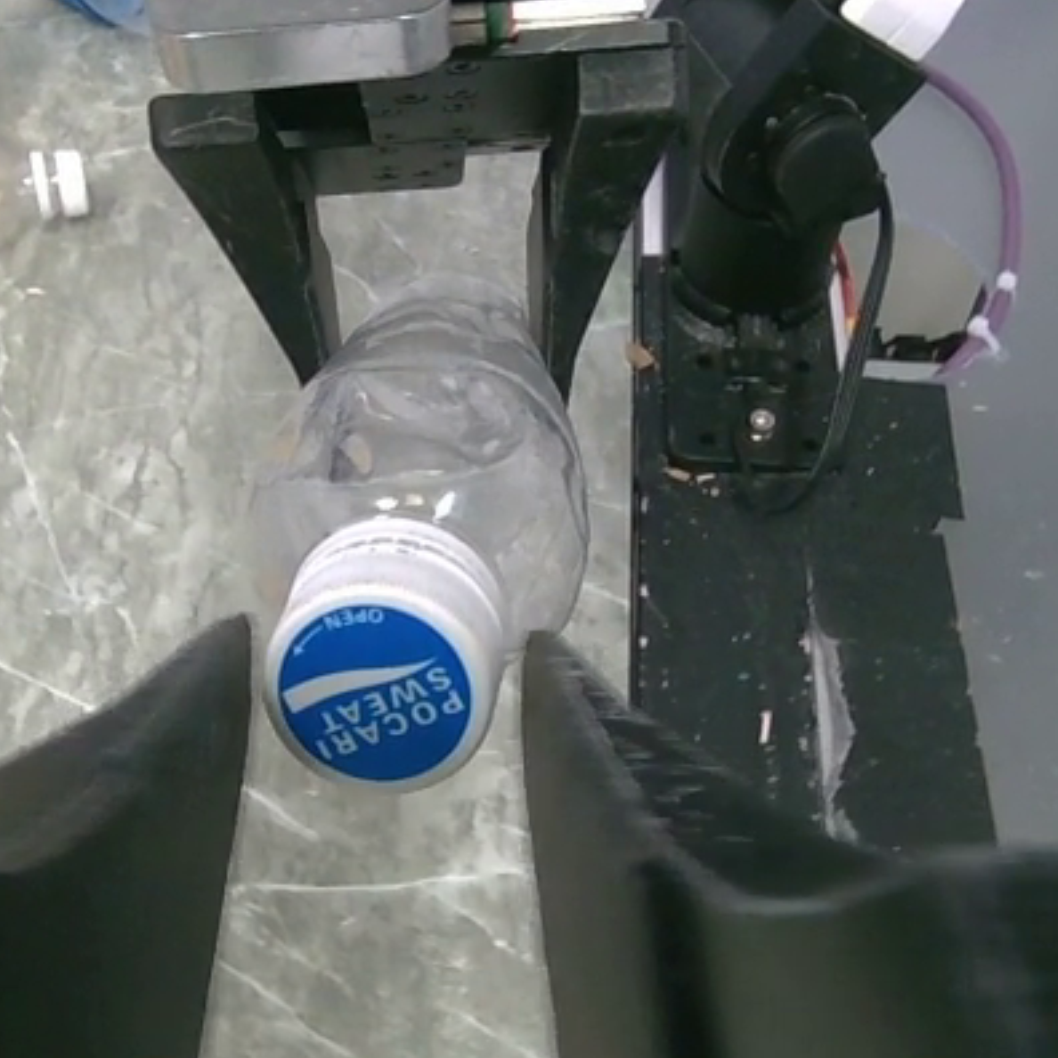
How much is the width of the white cap at column 388, row 642? I need it in centimeters. A rough figure will do. Return JSON. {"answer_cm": 3}
What's the spatial distance between the white cap at column 388, row 642 and the blue-labelled bottle at column 418, row 522? I need it in centimeters. A rough figure will do. Return JSON. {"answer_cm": 2}
